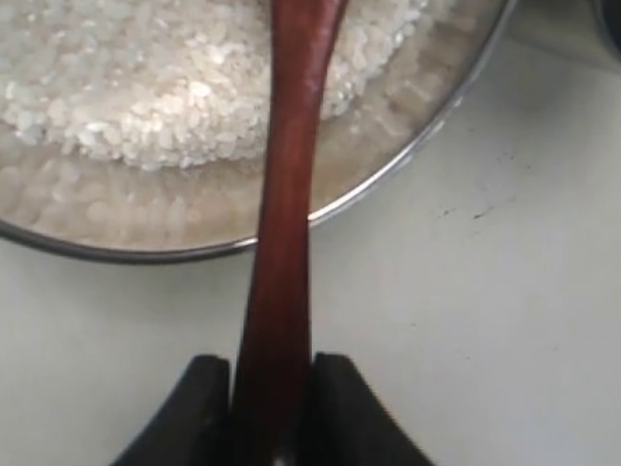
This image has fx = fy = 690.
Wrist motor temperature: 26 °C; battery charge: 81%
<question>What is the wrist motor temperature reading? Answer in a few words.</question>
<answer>26 °C</answer>
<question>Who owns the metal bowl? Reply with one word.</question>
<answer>Unknown</answer>
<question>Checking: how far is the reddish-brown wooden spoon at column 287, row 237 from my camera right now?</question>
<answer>102 mm</answer>
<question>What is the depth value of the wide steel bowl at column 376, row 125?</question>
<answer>160 mm</answer>
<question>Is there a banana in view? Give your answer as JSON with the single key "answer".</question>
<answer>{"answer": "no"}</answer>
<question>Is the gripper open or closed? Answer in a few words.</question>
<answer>Closed around a handle</answer>
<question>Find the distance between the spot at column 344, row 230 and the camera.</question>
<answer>241 mm</answer>
